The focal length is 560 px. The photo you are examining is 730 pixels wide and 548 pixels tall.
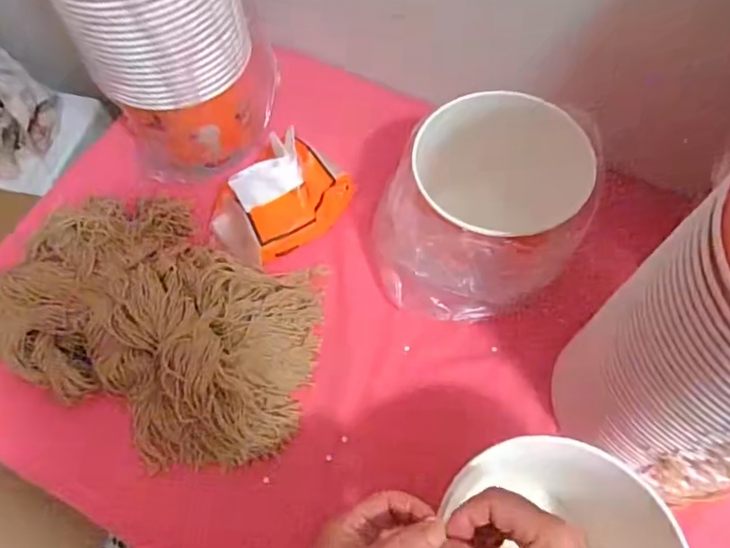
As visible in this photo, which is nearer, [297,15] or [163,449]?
[163,449]

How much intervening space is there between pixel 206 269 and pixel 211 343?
80 millimetres

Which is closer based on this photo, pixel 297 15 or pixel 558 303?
pixel 558 303

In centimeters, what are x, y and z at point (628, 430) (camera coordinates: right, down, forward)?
(20.7, 12.3, 44.1)

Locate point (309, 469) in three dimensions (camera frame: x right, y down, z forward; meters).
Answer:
(-0.052, 0.184, 0.524)

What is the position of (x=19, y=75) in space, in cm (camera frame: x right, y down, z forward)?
(-62.5, -35.8, 99.7)

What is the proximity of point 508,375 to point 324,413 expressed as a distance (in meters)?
0.18

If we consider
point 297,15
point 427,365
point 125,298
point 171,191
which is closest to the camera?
point 125,298

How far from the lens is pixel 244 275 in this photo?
0.56 metres

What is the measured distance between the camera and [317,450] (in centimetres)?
52.9

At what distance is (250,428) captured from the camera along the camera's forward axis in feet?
1.65

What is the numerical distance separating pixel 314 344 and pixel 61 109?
2.524 ft

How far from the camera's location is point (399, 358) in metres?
0.57

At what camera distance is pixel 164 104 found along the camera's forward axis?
542 mm

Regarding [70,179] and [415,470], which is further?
[70,179]

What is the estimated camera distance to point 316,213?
599mm

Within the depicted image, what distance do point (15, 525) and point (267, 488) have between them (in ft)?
1.68

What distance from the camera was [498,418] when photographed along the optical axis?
538 millimetres

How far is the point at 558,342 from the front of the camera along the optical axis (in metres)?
0.56

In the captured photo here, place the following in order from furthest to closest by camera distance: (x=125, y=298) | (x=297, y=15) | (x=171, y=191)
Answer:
(x=297, y=15), (x=171, y=191), (x=125, y=298)

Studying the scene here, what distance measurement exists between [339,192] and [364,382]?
0.675 ft

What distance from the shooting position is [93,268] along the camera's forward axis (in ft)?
1.71

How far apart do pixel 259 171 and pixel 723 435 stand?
1.445 feet
